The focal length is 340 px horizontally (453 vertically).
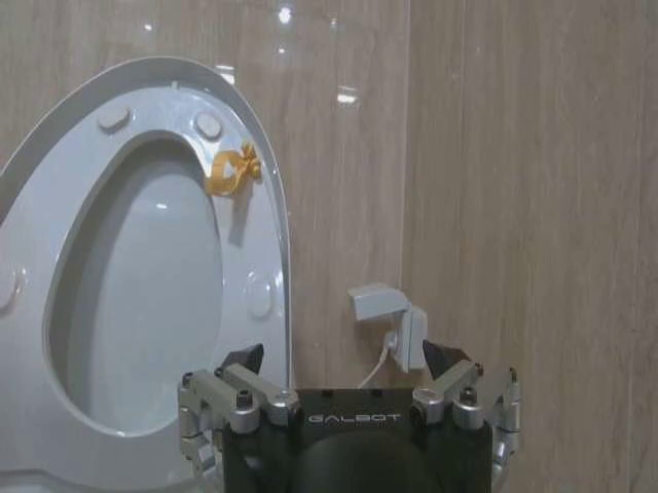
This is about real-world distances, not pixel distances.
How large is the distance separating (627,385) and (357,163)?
58.1 cm

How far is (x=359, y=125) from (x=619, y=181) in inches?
21.37

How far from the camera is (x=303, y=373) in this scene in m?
0.735

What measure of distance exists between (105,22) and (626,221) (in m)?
0.949

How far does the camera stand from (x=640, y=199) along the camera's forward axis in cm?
31.7

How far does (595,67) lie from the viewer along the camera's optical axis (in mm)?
373

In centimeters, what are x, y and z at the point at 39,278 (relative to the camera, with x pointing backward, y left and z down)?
(-38.8, 34.5, 2.4)

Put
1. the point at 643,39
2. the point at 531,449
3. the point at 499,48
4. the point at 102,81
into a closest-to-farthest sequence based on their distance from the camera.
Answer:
the point at 643,39, the point at 531,449, the point at 102,81, the point at 499,48

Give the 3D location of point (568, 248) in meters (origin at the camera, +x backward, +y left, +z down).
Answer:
(-0.394, -0.279, -0.003)

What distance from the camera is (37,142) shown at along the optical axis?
446 millimetres

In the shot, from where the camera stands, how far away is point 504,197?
1.688 feet

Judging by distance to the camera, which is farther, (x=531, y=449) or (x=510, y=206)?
(x=510, y=206)

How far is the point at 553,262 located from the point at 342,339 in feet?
1.452

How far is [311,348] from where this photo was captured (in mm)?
738

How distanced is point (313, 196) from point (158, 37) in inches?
17.05

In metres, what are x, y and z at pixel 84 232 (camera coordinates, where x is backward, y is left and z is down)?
(-0.431, 0.324, -0.019)

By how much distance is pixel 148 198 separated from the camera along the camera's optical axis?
479 millimetres

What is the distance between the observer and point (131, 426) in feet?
1.381

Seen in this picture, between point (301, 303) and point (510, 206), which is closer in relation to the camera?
point (510, 206)

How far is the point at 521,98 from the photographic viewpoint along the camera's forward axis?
48.9cm

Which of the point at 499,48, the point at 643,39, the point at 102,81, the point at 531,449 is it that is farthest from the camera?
the point at 499,48

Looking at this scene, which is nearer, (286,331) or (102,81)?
(286,331)

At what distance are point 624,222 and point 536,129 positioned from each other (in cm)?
16.5
